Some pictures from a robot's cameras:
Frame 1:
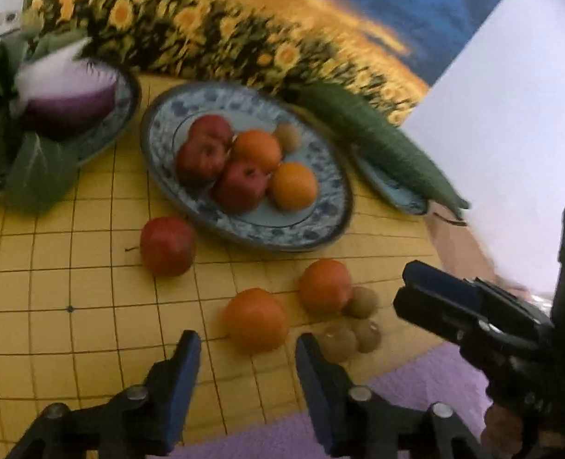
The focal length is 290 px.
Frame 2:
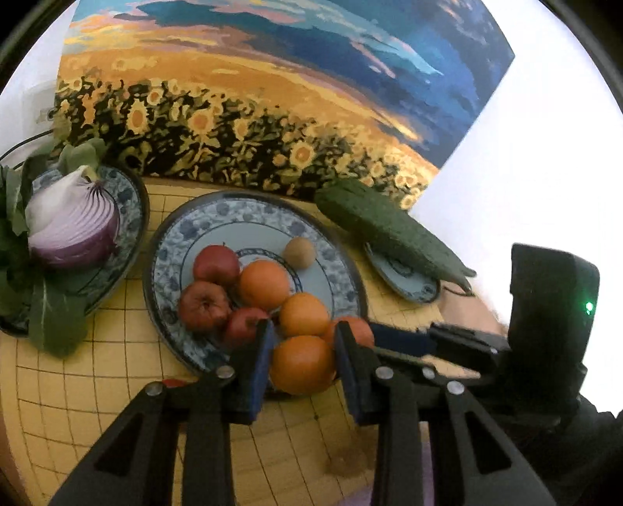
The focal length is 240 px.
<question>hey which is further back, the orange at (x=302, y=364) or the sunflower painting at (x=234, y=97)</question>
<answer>the sunflower painting</answer>
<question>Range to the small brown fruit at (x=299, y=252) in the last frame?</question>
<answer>19cm</answer>
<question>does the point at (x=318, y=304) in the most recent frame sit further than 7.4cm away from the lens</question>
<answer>yes</answer>
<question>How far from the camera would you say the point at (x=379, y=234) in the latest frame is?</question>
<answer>24cm</answer>
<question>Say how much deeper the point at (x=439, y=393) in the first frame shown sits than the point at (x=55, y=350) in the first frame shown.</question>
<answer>11cm</answer>
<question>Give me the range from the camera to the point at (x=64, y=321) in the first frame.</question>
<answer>10cm</answer>
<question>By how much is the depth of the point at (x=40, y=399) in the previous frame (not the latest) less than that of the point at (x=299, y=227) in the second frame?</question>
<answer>15cm</answer>
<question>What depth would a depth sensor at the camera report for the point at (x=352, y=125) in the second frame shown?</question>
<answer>22cm</answer>
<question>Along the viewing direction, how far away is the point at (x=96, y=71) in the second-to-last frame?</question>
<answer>13cm</answer>
